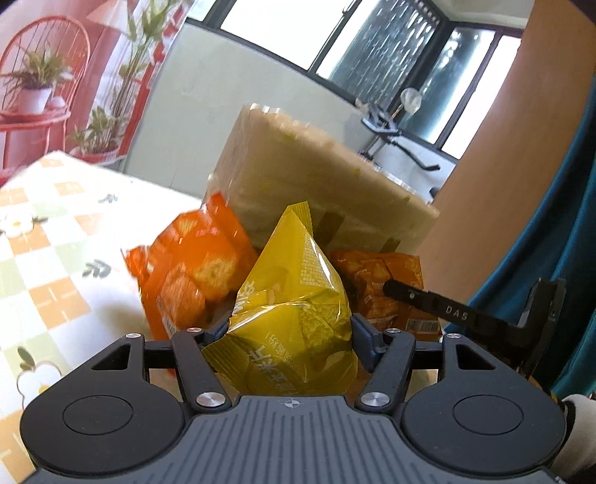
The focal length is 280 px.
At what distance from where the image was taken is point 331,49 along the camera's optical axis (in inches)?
60.03

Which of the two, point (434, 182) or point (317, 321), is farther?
point (434, 182)

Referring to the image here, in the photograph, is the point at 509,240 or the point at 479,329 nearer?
the point at 479,329

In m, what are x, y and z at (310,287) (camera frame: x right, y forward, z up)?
(0.007, 0.129, -0.016)

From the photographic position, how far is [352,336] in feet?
0.420

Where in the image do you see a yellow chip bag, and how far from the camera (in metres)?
[291, 316], 0.119 metres

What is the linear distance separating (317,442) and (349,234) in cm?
30.1

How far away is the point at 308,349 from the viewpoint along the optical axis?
0.119 metres

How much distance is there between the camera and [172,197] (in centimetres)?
48.2

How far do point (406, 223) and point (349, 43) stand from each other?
1.881m

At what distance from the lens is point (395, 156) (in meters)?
1.647

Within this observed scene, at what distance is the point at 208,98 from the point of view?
4.537ft

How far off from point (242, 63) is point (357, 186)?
1499mm

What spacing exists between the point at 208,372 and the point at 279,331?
0.046 metres

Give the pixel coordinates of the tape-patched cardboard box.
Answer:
[313,175]

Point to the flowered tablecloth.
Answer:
(48, 257)

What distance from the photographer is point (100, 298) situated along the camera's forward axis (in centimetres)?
23.2

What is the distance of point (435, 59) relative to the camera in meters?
1.633

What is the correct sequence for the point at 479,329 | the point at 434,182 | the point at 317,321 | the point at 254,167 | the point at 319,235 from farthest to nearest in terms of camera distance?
1. the point at 434,182
2. the point at 319,235
3. the point at 254,167
4. the point at 479,329
5. the point at 317,321

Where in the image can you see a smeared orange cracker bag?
(194, 271)

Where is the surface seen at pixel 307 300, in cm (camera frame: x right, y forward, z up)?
(0.6, 12.6, -2.1)
